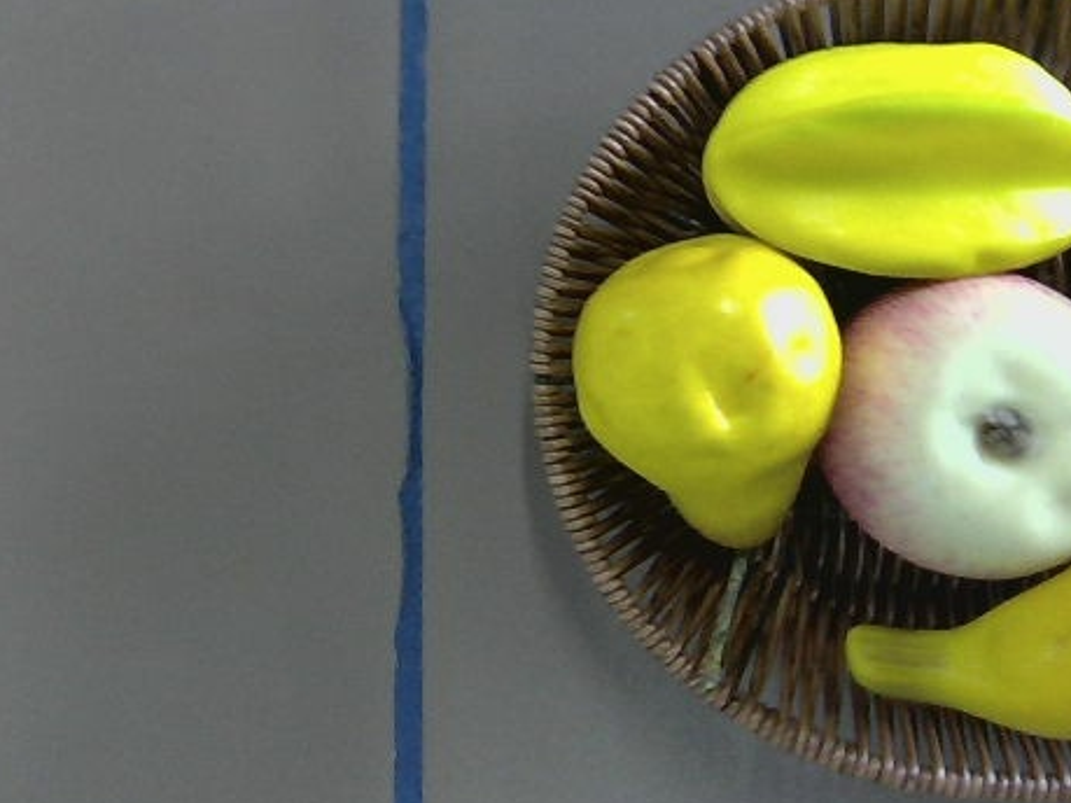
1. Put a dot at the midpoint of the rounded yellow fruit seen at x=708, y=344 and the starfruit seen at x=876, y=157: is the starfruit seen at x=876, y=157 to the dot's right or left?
right
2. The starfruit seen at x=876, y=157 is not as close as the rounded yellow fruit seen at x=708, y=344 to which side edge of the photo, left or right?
left
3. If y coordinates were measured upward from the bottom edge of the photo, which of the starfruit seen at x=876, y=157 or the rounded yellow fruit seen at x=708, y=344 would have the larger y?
the starfruit
